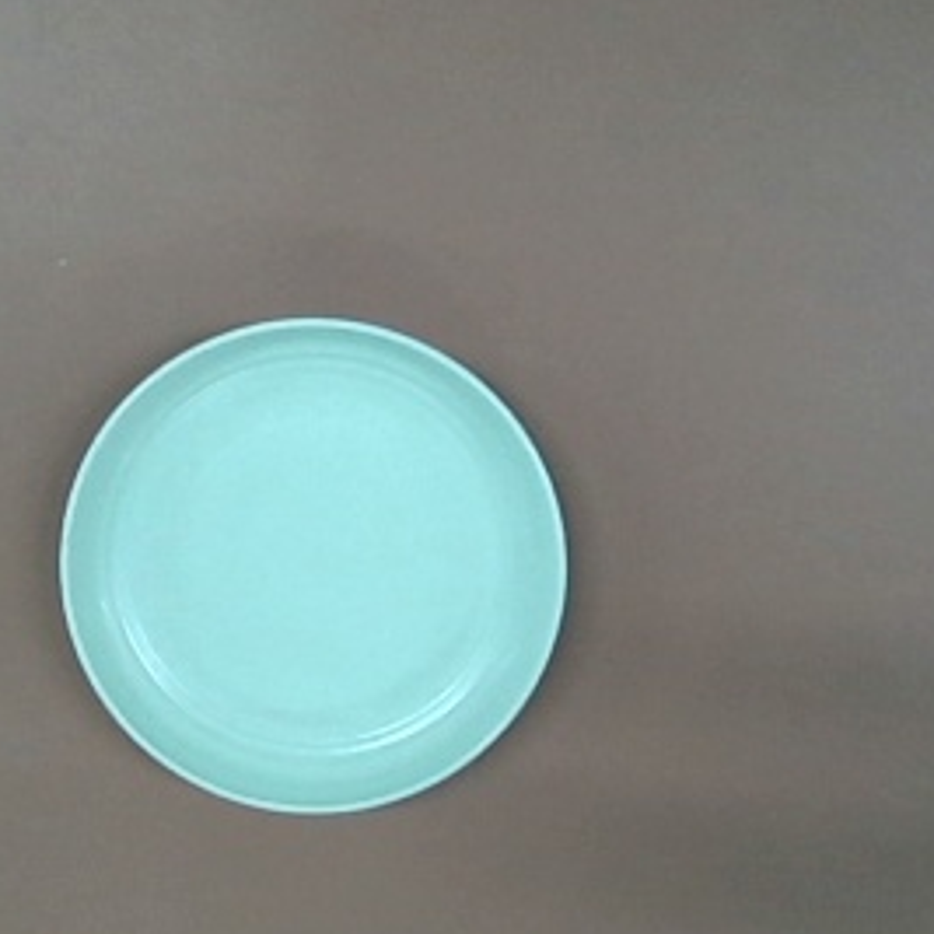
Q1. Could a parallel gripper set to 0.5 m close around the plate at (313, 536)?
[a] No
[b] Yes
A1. [b] Yes

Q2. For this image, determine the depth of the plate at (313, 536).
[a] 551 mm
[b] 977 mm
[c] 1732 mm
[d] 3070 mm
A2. [a] 551 mm

